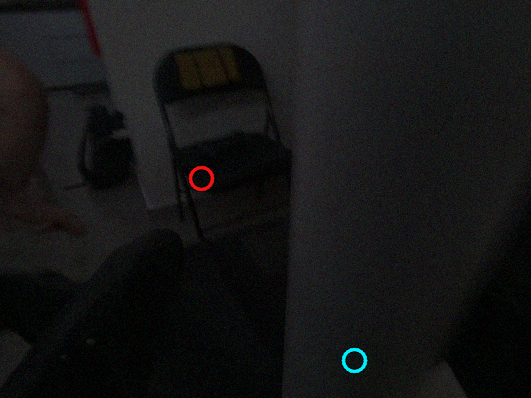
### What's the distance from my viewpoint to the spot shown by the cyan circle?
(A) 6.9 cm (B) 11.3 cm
A

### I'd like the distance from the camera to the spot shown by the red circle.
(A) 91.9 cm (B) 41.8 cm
A

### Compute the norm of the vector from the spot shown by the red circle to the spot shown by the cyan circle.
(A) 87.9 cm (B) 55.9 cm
A

